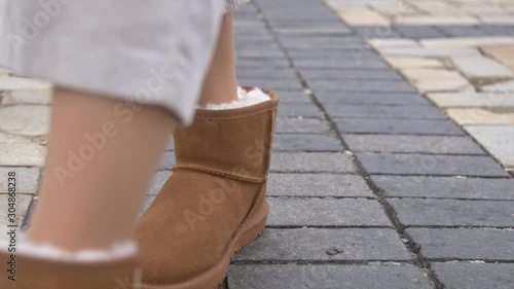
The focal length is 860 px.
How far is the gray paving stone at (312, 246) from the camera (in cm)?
187.6
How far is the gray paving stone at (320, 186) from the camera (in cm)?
234.8
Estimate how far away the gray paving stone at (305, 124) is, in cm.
303.1
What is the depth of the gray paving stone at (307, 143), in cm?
280.7
